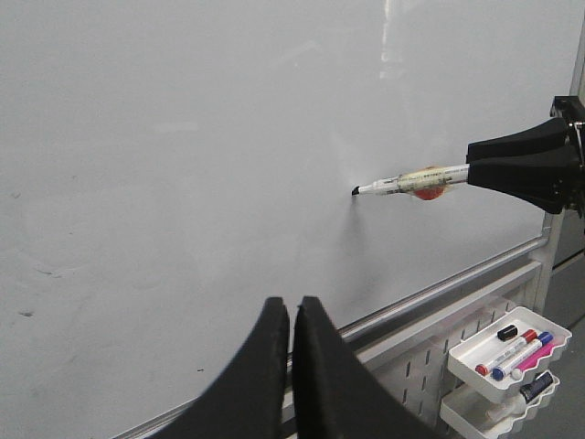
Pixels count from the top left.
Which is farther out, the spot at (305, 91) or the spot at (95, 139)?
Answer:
spot at (305, 91)
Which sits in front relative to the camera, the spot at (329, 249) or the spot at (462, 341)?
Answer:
spot at (329, 249)
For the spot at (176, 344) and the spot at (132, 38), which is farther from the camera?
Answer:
spot at (176, 344)
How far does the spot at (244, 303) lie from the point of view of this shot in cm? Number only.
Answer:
37.0
